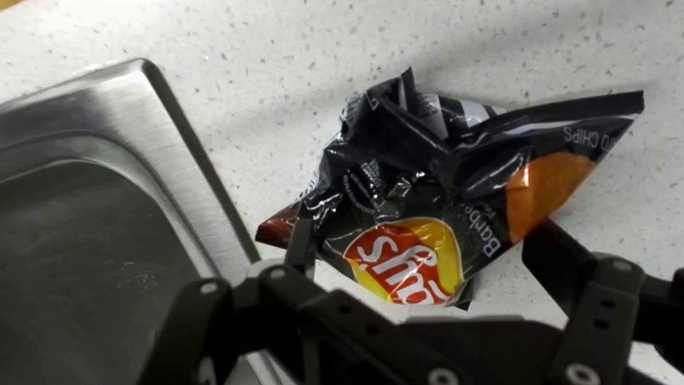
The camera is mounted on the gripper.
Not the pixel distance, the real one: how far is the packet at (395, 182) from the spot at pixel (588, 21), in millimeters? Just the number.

112

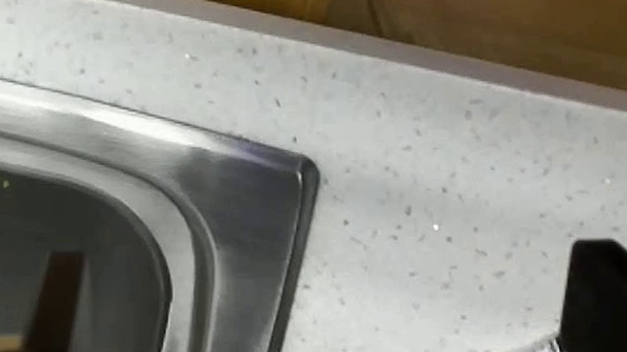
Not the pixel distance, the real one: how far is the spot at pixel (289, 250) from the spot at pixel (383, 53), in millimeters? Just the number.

85

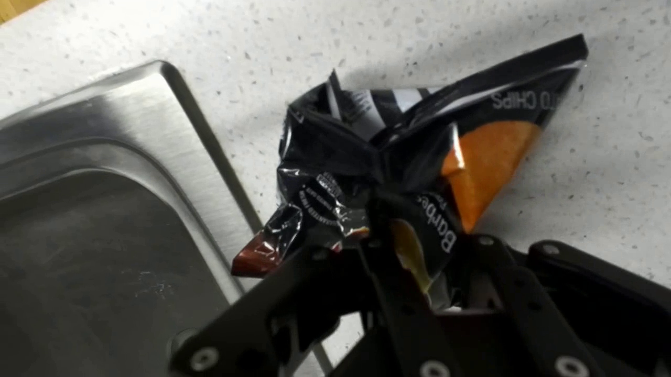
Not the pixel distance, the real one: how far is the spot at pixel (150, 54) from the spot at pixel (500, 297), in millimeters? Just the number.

184

